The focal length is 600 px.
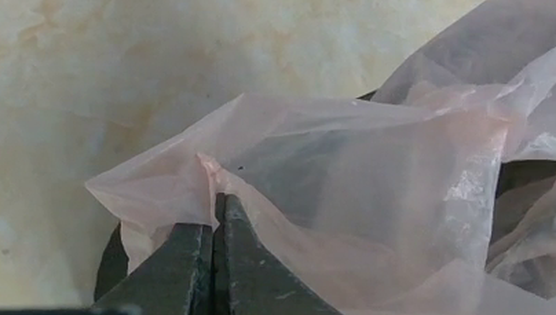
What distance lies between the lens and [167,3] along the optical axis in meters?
0.450

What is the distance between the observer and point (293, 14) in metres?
0.528

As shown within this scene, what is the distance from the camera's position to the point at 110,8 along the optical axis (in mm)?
420

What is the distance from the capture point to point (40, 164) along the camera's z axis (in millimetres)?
373

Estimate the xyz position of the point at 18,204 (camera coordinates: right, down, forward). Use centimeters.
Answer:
(-16.4, 3.0, 36.1)

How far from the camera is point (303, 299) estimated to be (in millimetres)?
85

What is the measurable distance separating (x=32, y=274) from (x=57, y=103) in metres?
0.112

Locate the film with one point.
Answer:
(337, 174)

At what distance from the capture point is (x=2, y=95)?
14.32 inches

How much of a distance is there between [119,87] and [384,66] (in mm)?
282

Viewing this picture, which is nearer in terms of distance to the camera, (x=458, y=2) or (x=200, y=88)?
(x=200, y=88)

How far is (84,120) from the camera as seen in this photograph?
396 mm

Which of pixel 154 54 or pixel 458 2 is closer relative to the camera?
pixel 154 54

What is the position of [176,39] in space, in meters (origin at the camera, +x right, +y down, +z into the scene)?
(-0.079, -0.091, 0.451)

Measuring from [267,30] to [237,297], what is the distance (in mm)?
442

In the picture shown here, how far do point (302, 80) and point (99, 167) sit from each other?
203 mm

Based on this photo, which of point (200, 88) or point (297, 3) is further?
point (297, 3)

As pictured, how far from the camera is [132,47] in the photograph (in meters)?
0.426
